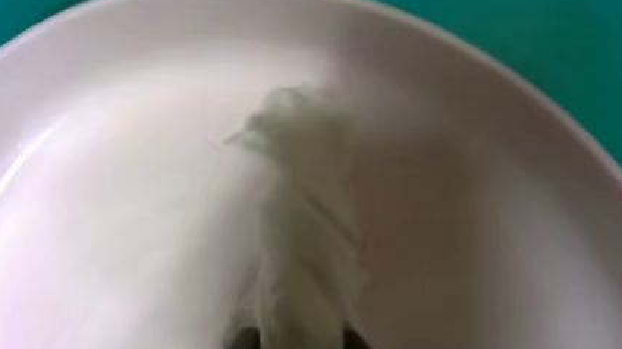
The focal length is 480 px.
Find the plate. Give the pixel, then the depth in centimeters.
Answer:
(68, 211), 10.9 centimeters

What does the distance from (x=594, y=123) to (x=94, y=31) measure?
10.0 centimetres

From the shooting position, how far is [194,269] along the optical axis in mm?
109

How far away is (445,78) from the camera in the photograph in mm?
93

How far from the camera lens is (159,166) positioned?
0.107 meters

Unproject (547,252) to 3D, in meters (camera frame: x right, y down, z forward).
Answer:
(0.047, 0.016, 0.096)

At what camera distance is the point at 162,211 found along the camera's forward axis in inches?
4.29

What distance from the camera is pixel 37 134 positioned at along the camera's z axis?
0.105 meters

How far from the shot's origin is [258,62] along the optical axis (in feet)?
0.322

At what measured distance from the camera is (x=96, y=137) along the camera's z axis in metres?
0.105

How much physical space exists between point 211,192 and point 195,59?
0.097 ft

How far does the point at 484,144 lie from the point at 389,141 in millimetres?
19

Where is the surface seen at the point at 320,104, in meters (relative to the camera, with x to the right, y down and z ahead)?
(0.002, -0.015, 0.102)

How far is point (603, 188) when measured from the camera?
0.299 feet
